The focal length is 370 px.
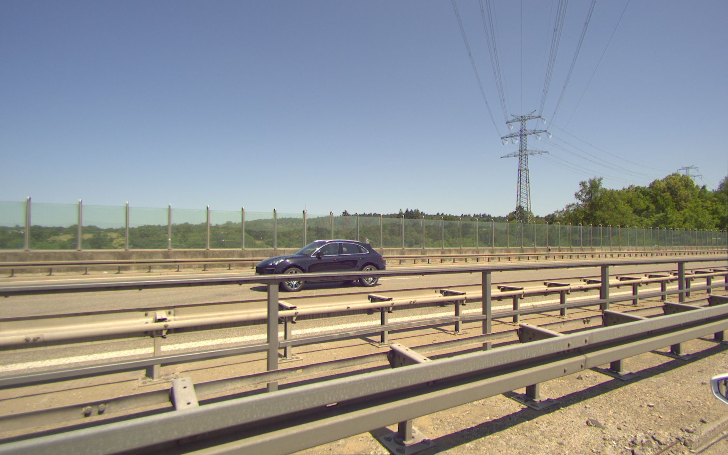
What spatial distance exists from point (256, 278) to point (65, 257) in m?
10.7

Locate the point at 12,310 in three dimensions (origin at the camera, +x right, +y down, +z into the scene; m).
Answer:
(-7.87, 1.71, 8.29)

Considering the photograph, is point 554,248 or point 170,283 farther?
point 554,248

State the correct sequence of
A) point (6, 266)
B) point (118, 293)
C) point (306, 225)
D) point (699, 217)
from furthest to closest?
point (699, 217) → point (306, 225) → point (6, 266) → point (118, 293)

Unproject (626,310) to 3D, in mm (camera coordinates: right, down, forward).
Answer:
(5094, 1504, 7310)

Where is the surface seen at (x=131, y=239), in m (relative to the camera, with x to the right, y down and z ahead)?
(-12.59, 0.49, 20.01)

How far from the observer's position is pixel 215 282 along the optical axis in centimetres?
1420

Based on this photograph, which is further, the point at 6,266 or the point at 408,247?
the point at 6,266

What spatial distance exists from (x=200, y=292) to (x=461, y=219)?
82.2 ft

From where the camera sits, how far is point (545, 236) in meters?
38.1

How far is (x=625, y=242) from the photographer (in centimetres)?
4627

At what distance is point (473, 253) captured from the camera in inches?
1220

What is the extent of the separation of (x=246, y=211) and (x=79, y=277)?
8.86 metres

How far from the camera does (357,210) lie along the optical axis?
88.4 ft

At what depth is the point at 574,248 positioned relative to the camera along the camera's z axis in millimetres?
40503

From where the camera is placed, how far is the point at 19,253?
17573 millimetres

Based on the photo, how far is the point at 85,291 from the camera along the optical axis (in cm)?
1163

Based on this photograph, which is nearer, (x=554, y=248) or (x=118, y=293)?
(x=118, y=293)

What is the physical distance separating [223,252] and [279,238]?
3456 mm

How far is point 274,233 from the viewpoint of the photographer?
2412 cm

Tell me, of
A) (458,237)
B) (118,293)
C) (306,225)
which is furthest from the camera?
(458,237)

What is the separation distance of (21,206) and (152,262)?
20.3 ft

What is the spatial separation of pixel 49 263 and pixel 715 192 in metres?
102
